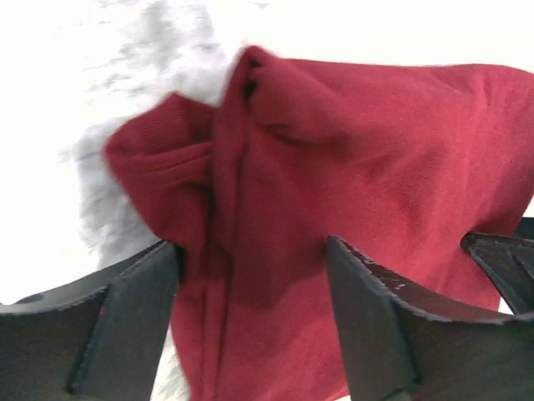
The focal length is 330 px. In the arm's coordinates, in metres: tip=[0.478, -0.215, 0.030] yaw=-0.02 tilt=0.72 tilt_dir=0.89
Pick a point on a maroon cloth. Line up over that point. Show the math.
Maroon cloth: at (397, 160)
Spot straight below the gripper: (252, 241)
Error right in the image ~ 0.072 m
Error up in the image ~ 0.032 m
Image right, in the arm's axes = (cos(yaw), sin(yaw)) = (cos(-0.02), sin(-0.02)) = (1.000, -0.020)
Image up, in the arm's axes = (-sin(yaw), cos(yaw)) = (0.020, 1.000)
Move = error right * image right + error up * image up = 0.072 * (1.000, -0.020) + 0.032 * (0.020, 1.000) = (0.073, 0.031) m
Target = tip + move = (0.478, -0.215) + (0.073, 0.031) = (0.551, -0.184) m
Length of the move = sqrt(0.073**2 + 0.031**2) = 0.079 m
Lined up already (within 0.02 m)? 0.079 >= 0.02, so no
